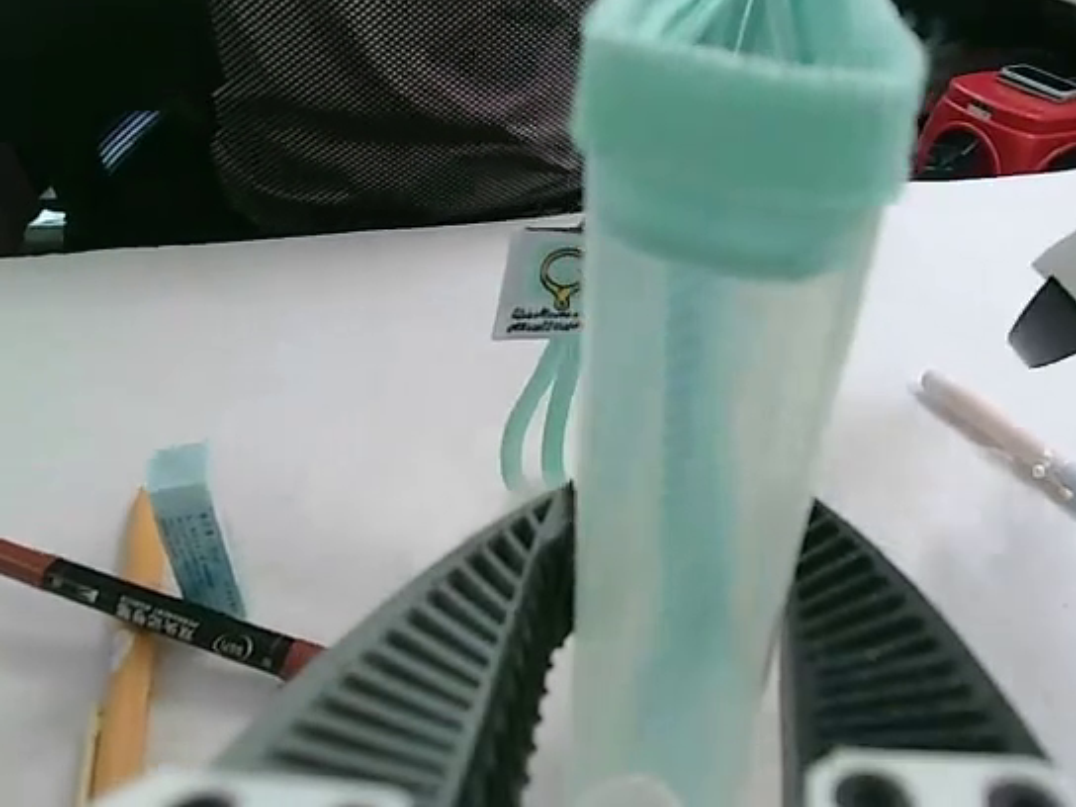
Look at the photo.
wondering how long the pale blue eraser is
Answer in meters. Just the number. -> 0.050
